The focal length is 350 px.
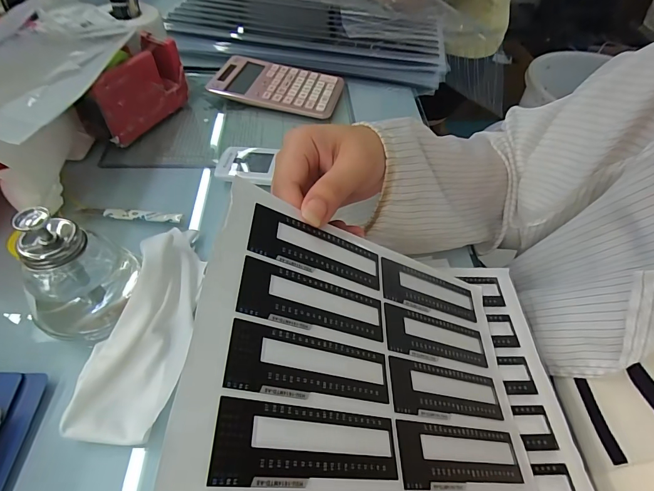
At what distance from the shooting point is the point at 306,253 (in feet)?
0.644

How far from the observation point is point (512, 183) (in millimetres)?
350

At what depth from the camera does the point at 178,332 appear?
279 mm

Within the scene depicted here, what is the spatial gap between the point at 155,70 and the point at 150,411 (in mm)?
377

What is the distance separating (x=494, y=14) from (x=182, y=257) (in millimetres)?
948

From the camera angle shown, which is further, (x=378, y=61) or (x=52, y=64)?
(x=378, y=61)

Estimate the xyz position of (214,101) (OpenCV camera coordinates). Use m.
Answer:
(-0.158, -0.202, 0.495)

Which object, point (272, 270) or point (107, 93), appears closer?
point (272, 270)

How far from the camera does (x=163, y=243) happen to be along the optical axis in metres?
0.294

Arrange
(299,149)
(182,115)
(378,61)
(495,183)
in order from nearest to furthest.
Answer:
(299,149) → (495,183) → (182,115) → (378,61)

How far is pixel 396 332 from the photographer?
0.210m

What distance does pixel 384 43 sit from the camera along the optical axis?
0.566 m

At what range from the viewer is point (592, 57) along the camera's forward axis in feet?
3.830

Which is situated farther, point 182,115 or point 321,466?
point 182,115

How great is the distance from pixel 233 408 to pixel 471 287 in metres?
0.202

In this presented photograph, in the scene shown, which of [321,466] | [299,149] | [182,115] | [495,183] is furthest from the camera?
[182,115]

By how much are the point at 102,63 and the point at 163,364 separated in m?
0.324

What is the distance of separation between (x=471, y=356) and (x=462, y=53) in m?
0.901

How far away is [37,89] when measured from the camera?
312 mm

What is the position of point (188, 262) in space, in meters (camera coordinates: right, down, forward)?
(-0.122, 0.015, 0.312)

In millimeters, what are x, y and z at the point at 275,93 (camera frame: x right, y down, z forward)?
(-71, -210, 486)

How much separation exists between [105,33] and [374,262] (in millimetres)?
438

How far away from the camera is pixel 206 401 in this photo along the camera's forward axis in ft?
0.441
